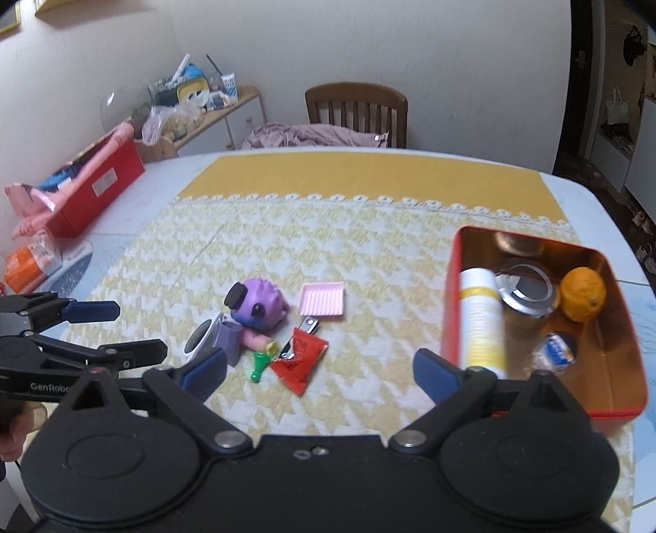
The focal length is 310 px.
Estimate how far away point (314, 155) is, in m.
0.558
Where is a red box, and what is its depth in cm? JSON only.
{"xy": [94, 189], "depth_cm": 54.4}
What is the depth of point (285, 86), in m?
1.072
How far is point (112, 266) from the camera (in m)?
0.410
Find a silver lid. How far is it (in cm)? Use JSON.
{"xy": [525, 287], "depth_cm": 24.6}
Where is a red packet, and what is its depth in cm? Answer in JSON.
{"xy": [301, 357], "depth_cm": 24.7}
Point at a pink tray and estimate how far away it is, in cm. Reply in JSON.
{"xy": [321, 299], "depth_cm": 30.5}
